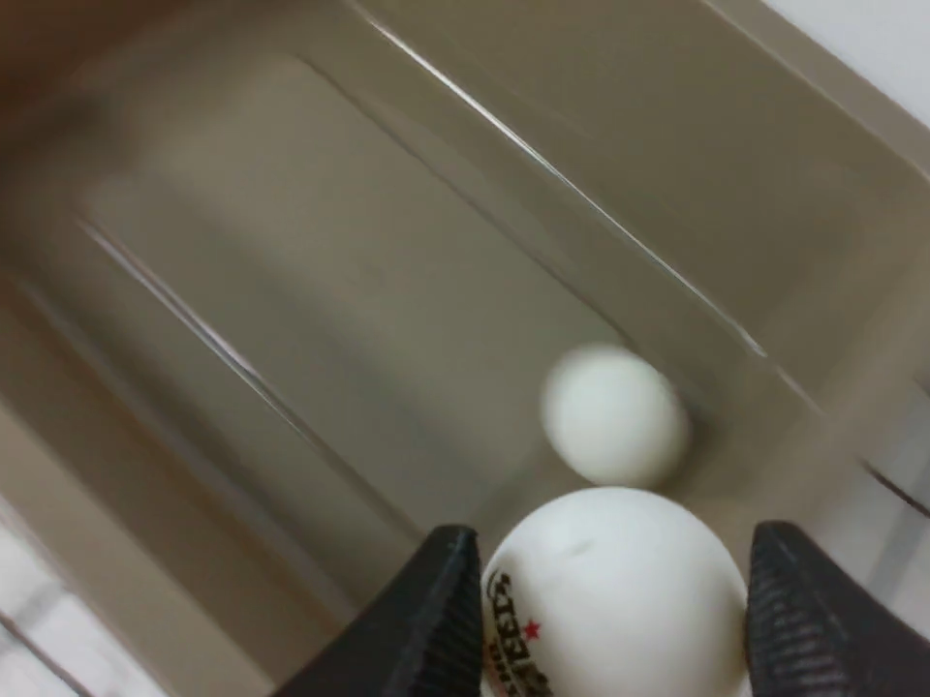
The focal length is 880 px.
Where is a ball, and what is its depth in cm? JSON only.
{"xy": [610, 408], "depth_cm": 25.8}
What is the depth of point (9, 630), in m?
0.23
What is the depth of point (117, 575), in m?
0.16
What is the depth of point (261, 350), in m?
0.28
